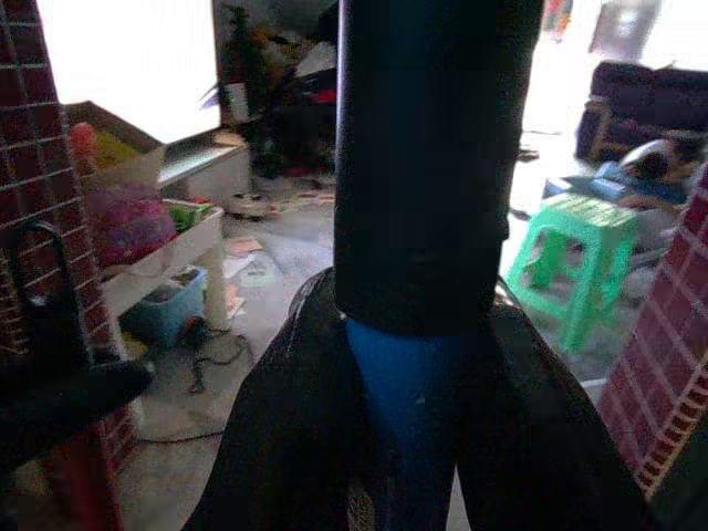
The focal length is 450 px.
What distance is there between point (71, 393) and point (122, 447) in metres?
0.851

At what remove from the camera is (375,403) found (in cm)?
6.5

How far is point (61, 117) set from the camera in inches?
26.81

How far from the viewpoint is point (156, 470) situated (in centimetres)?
94.4

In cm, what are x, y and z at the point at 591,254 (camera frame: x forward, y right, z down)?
(126.2, 67.1, -2.1)

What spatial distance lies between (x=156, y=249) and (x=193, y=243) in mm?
128

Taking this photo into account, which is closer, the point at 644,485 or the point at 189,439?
the point at 644,485

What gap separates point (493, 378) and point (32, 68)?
78.1 centimetres

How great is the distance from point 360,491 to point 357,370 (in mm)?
23

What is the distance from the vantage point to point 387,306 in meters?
0.060

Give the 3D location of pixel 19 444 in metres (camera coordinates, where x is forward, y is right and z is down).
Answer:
(0.197, -0.146, 0.079)

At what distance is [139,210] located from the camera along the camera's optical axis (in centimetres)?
97.2

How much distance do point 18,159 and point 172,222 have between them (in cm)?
44.9

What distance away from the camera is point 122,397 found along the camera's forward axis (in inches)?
9.45

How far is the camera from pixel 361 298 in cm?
6.2

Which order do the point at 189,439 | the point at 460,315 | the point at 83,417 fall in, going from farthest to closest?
the point at 189,439, the point at 83,417, the point at 460,315

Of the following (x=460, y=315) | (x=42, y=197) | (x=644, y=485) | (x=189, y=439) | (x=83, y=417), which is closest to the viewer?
(x=460, y=315)

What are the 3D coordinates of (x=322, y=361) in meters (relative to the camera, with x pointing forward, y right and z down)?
(0.061, -0.004, 0.013)

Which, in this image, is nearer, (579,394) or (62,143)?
(579,394)

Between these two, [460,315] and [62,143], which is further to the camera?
[62,143]

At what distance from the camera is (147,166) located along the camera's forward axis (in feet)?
3.750

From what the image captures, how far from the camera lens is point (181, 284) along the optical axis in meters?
1.297

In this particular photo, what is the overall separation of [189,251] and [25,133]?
1.709 feet
